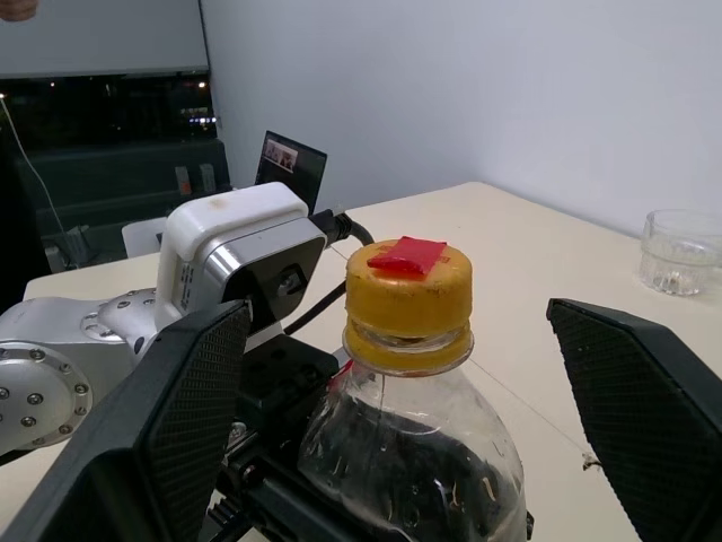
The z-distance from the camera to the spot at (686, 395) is 62 mm.
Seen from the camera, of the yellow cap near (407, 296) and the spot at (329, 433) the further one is the spot at (329, 433).
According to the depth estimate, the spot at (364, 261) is 94 mm from the camera.
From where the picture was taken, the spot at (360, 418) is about 112 mm away.
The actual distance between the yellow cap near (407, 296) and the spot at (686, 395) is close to 45 mm.
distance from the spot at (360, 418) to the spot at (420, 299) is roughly 42 mm
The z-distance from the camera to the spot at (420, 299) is 86 mm.
